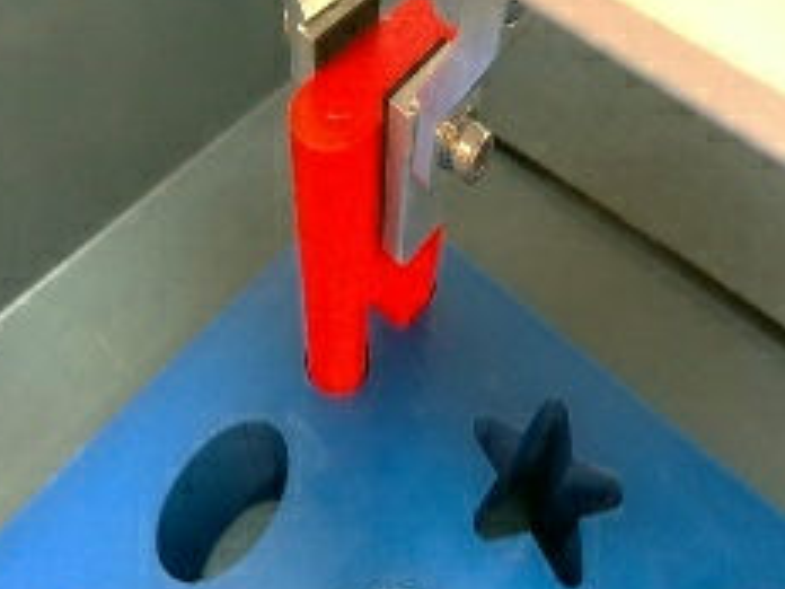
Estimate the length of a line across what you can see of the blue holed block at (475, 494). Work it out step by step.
Real size ≈ 22.1 cm
Edges: (38, 494), (756, 494)
Size in pixels = 756 - 38 = 718 px
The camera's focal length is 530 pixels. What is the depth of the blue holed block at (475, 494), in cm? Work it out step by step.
Distance from the camera = focal length × real size / size in pixels = 530 × 22.1 / 718 = 16.3 cm
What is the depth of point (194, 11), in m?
0.294
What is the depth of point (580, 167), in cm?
28.0
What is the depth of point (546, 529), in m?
0.194
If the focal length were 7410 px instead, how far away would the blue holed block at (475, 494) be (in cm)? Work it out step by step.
Distance from the camera = focal length × real size / size in pixels = 7410 × 22.1 / 718 = 228.1 cm
